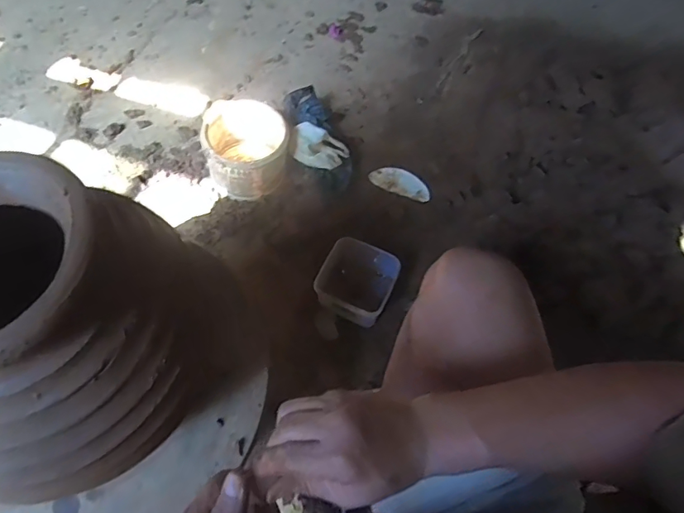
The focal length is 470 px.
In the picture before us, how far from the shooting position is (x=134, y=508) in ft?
1.711

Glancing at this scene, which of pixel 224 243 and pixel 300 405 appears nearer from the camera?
pixel 300 405

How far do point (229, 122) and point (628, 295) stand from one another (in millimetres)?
845

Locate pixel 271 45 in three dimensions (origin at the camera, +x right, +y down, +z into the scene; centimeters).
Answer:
(-19.5, -58.1, 123.6)

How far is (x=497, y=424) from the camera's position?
1.326ft

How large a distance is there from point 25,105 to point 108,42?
28.8 centimetres

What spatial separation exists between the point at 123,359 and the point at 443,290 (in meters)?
0.351

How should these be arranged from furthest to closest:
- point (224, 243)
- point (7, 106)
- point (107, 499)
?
point (7, 106)
point (224, 243)
point (107, 499)

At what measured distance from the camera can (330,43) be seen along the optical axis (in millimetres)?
1261

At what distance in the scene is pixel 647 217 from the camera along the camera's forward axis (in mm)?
900

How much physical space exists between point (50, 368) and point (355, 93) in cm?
103.8

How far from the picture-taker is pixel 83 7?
1.235m

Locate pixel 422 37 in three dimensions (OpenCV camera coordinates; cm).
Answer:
(21.2, -59.1, 124.8)

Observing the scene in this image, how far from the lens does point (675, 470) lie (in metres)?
0.331

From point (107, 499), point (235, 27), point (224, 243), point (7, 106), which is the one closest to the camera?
point (107, 499)

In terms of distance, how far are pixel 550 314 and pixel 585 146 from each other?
1.102 ft

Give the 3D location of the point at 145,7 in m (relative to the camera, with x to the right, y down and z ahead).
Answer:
(-0.578, -0.730, 1.270)

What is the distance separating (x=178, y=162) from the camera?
1027mm

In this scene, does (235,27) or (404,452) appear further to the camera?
(235,27)

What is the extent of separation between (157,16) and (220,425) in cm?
117.2

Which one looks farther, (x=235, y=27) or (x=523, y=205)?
(x=235, y=27)

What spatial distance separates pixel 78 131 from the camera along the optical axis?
1035 mm

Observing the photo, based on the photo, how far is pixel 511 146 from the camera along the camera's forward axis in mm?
1058
